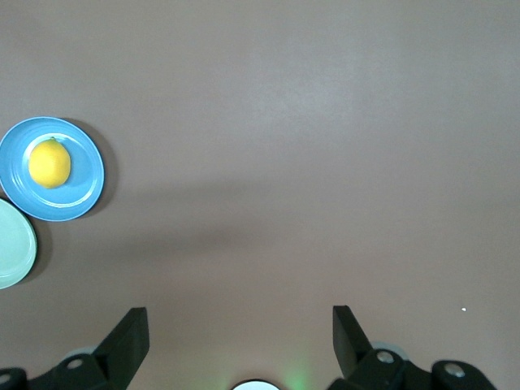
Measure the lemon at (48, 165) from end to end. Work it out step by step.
Real size ≈ 7.7 cm
Edges: (34, 180), (65, 148)
Apparent size = √((65 − 34)² + (180 − 148)²) = 45 px
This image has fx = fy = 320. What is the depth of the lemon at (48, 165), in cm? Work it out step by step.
Depth = focal length × real size / apparent size = 320 × 7.7 / 45 = 54.8 cm
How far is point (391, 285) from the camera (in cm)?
66.6
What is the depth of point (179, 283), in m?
0.661
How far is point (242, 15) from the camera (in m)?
0.562
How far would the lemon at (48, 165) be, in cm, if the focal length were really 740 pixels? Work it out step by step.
Depth = focal length × real size / apparent size = 740 × 7.7 / 45 = 126.6 cm
